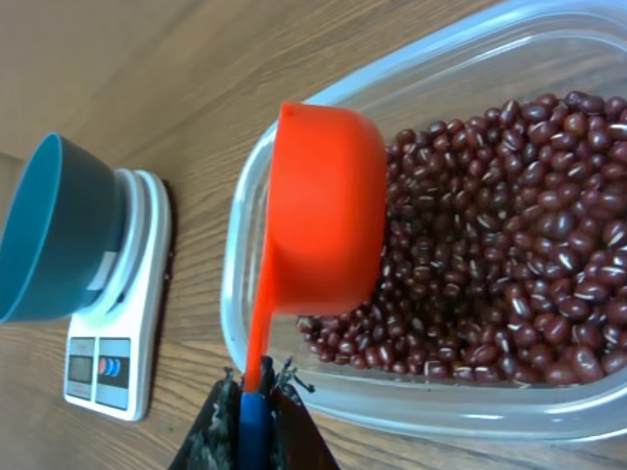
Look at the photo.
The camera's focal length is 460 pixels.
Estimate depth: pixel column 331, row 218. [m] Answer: 0.110m
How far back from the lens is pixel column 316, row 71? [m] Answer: 0.316m
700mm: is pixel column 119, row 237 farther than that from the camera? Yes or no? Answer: no
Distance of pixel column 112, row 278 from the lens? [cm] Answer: 36.3cm
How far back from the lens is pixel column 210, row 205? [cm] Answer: 36.4cm
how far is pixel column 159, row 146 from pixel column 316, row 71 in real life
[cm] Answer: 22.5cm
